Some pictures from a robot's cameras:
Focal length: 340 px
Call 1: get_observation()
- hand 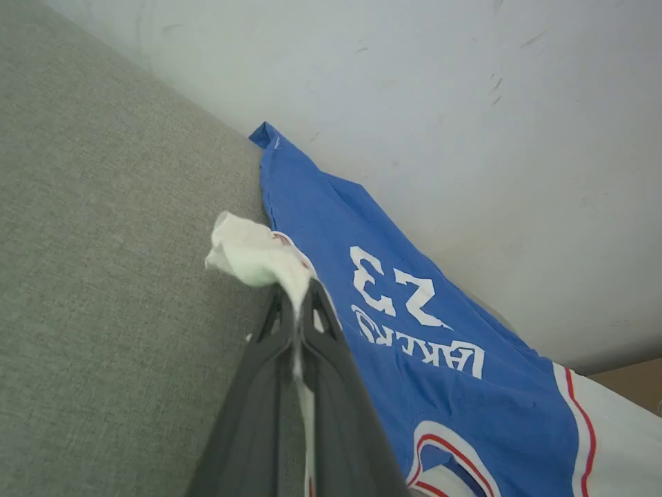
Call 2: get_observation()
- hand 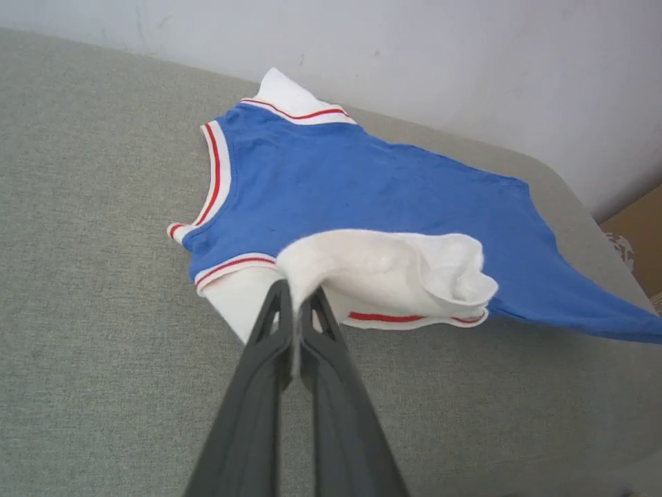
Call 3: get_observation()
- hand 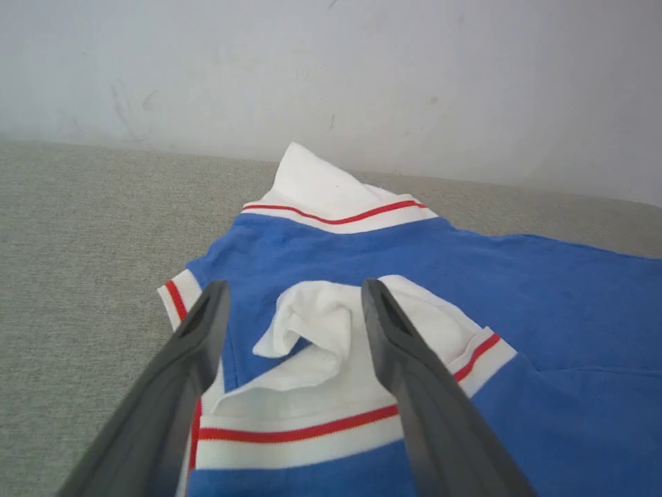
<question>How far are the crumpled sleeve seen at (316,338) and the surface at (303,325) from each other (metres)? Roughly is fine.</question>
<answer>0.01 m</answer>
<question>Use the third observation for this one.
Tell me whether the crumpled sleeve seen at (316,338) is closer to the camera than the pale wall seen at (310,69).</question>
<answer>yes</answer>
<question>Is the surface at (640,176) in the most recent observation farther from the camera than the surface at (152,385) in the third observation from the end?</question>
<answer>yes</answer>
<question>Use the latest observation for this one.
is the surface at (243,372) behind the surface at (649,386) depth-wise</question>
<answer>no</answer>
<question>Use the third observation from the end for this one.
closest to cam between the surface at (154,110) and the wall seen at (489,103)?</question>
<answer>the surface at (154,110)</answer>
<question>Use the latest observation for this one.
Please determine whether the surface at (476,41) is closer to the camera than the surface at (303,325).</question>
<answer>no</answer>
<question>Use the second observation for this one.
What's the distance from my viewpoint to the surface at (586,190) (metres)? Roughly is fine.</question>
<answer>1.01 m</answer>
